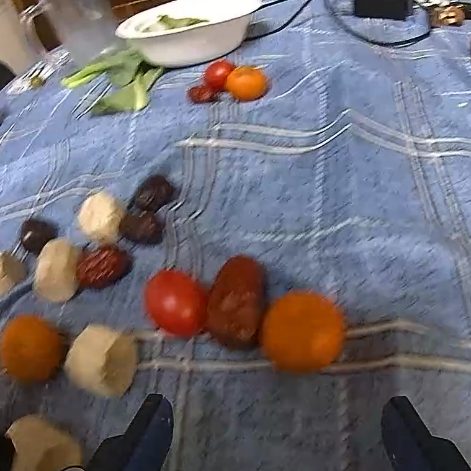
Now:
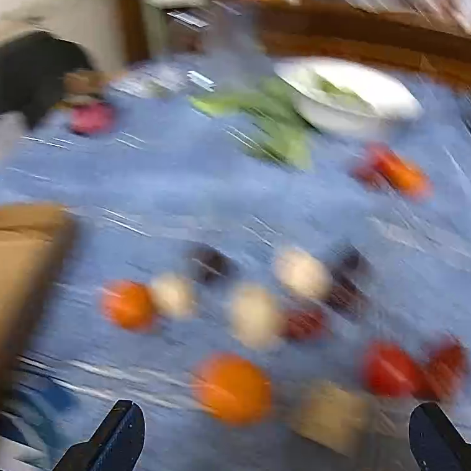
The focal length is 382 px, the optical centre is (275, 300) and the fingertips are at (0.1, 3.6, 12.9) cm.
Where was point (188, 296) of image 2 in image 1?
[14, 269]
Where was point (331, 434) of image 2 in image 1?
[85, 378]
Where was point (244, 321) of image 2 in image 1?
[45, 280]
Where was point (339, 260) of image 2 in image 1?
[137, 189]
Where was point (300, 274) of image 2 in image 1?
[97, 216]
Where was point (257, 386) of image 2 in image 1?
[49, 343]
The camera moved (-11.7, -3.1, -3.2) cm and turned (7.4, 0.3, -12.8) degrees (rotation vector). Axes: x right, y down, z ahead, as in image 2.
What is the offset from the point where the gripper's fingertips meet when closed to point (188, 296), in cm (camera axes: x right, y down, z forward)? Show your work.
Same point in image 1: (14, 269)
Lens distortion: too large to triangulate
Depth by eye ≈ 24.1 cm
Right of the camera = (x − centre x) × depth / focal length = (188 − 275) × 24.1 / 382 = -5.5 cm
Down from the camera = (y − centre y) × depth / focal length = (296 − 300) × 24.1 / 382 = -0.3 cm
From the fingertips = (right, down, depth) − fingertips = (-5.5, -0.3, 24.1) − (0.1, 3.6, 12.9) = (-5.6, -3.9, 11.2) cm
Would closing now pinch that exact spot? no
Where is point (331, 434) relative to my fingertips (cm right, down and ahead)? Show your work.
Same point in image 1: (85, 378)
Lens distortion: significant, but it mostly cancels in the depth
Corrected for the turn = (85, 378) rotated by (-7.4, -0.3, 12.8) degrees = (59, 384)
Disparity in x = 59 − 331 = -272 px
Pixels from centre = 59 − 275 = -216 px
Depth = (focal length × move right − pixels from centre × move ahead) / disparity = (382 × (-11.7) − (-216) × (-3.2)) / (-272) = (-4469.4 − 691.2) / (-272) = -5160.6 / (-272) = 19.0 cm
Right of the camera ≈ 2.9 cm
Down from the camera ≈ 7.0 cm
From the fingertips = (right, down, depth) − fingertips = (2.9, 7.0, 19.0) − (0.1, 3.6, 12.9) = (2.8, 3.4, 6.1) cm
Would closing now pinch that exact spot? no
